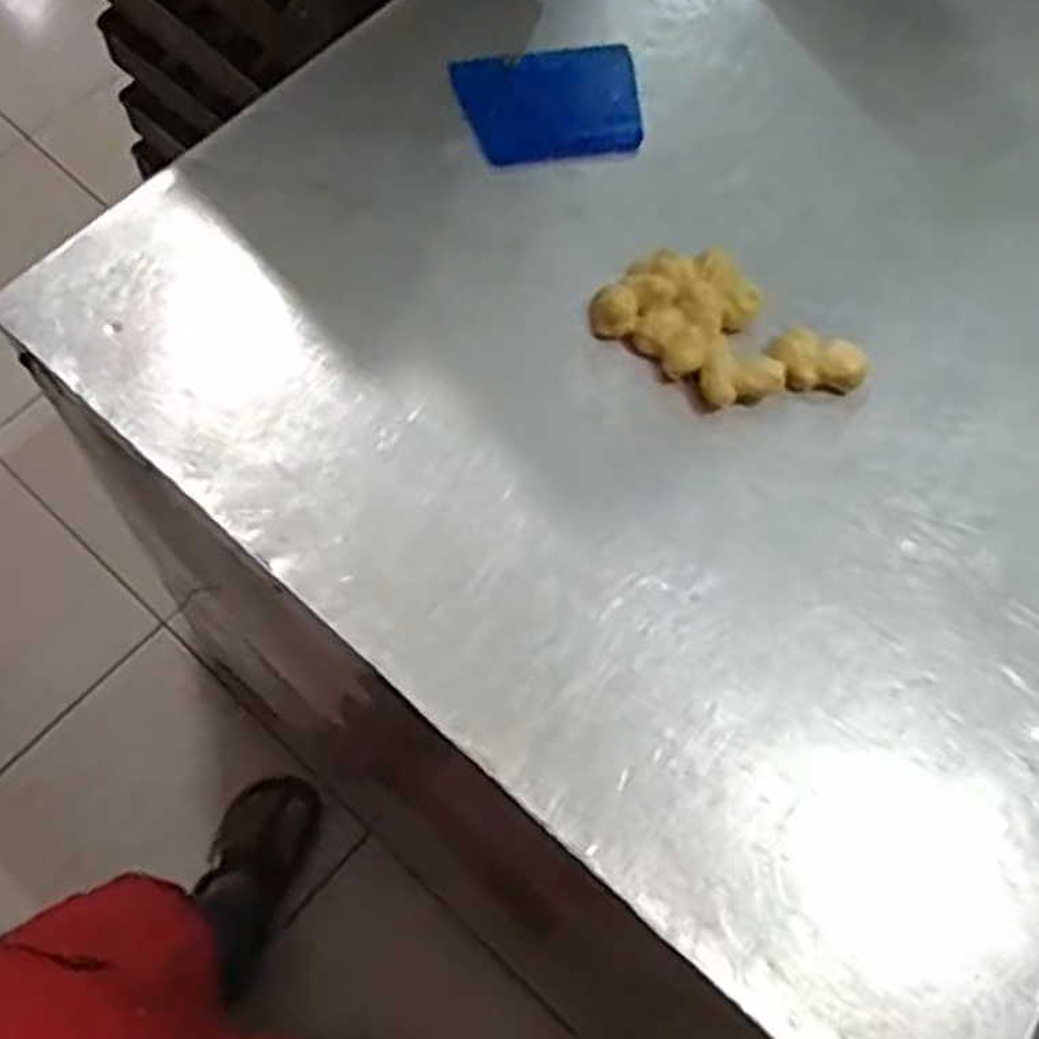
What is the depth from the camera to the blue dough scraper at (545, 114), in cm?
76.3
